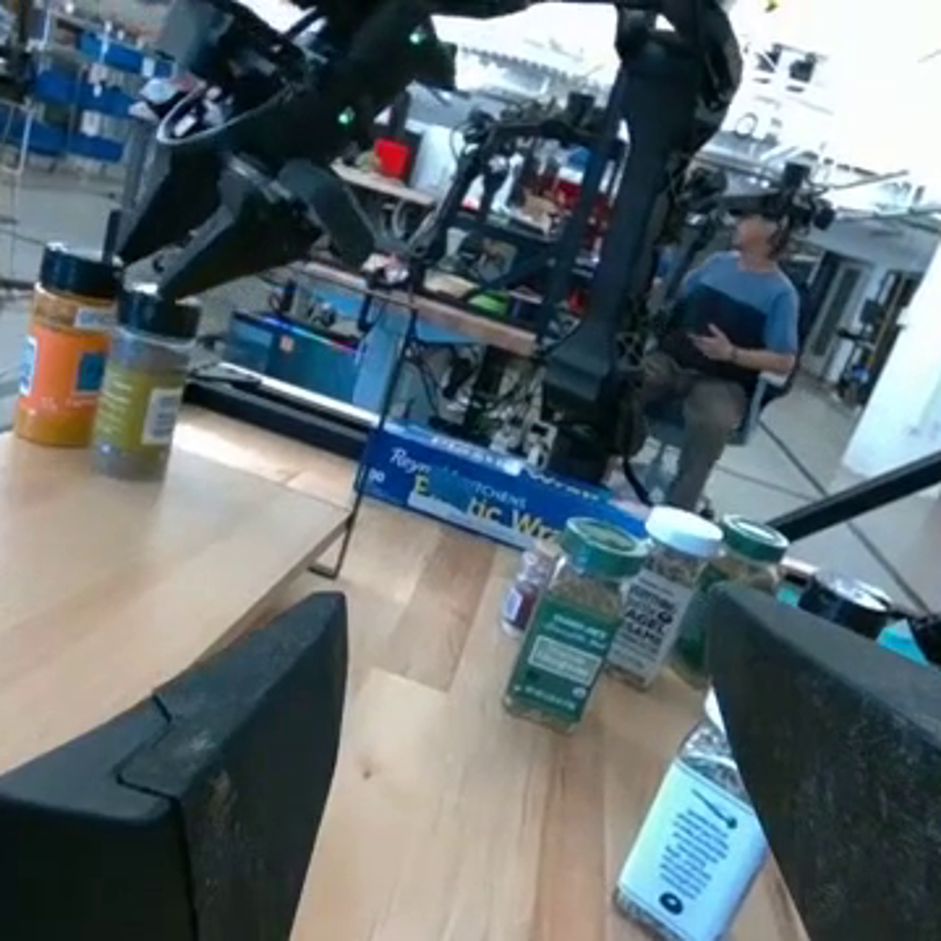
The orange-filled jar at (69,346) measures 4.3 cm across.
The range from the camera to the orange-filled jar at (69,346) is 47.2 cm.
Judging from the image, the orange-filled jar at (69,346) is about 11.1 cm long.
